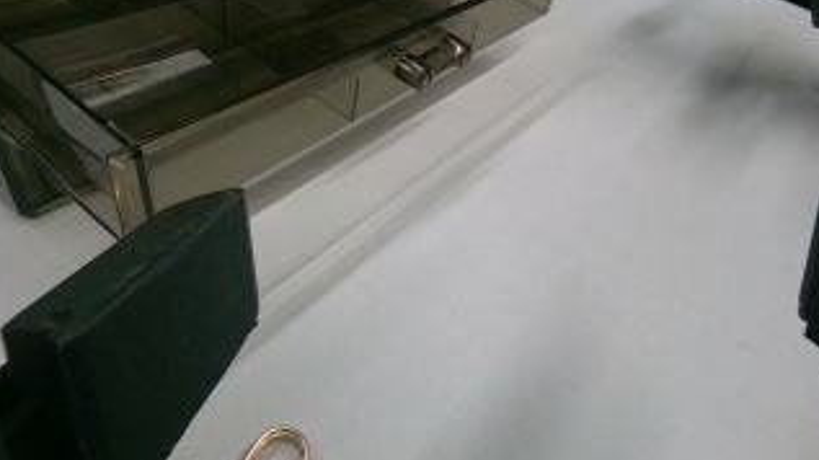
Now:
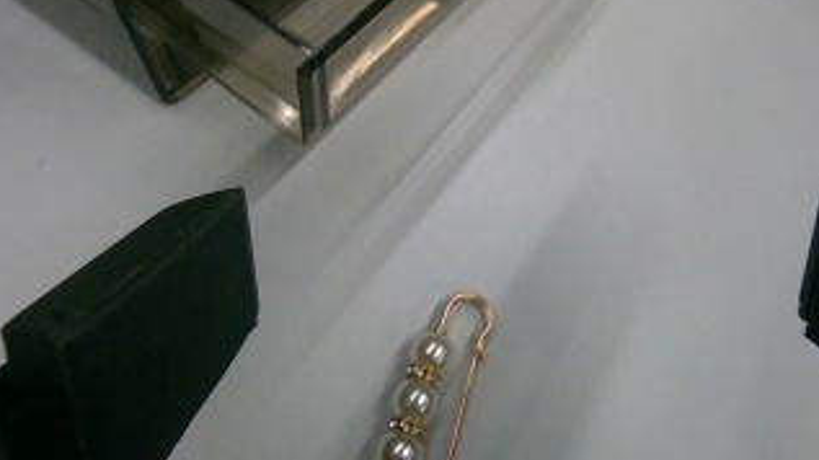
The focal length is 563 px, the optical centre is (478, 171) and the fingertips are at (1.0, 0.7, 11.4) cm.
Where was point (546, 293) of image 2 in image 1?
[383, 437]
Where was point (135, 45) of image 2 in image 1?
out of view
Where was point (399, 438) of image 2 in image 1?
out of view
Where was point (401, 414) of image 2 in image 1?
out of view
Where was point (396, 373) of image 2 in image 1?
out of view
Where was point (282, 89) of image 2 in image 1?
[109, 185]
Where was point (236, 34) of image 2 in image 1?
[87, 141]
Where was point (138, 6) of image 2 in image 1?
[7, 115]
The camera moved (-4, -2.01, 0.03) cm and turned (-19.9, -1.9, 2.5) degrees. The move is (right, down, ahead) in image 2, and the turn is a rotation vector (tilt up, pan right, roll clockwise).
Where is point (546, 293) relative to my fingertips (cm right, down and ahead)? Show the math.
Same point in image 1: (383, 437)
Lens distortion: small
Corrected for the turn = (383, 437) rotated by (19.9, 1.9, -2.5) degrees = (417, 227)
Parallax in x = 417 - 546 = -129 px
Pixels from centre = 417 - 478 = -61 px
Depth = (focal length · move right - pixels from centre · move ahead) / parallax = (563 · (-4) - (-61) · 0.03) / (-129) = (-2252 - (-1.83)) / (-129) = -2250.17 / (-129) = 17.4 cm
Right of the camera = (x - centre x) · depth / focal length = (546 - 478) · 17.4 / 563 = 2.1 cm
Down from the camera = (y - centre y) · depth / focal length = (293 - 171) · 17.4 / 563 = 3.8 cm
Offset = (right, down, depth) - fingertips = (2.1, 3.8, 17.4) - (1.0, 0.7, 11.4) = (1.1, 3.1, 6.0) cm
Between the fingers? no
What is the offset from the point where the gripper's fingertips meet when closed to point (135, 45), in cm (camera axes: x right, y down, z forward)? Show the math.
Same point in image 1: out of view, so can't triangulate
Estimated depth ≈ 15.2 cm
Right of the camera = (x - centre x) · depth / focal length = (135 - 478) · 15.2 / 563 = -9.3 cm
Down from the camera = (y - centre y) · depth / focal length = (45 - 171) · 15.2 / 563 = -3.4 cm
Offset = (right, down, depth) - fingertips = (-9.3, -3.4, 15.2) - (1.0, 0.7, 11.4) = (-10.3, -4.1, 3.8) cm
Between the fingers? no
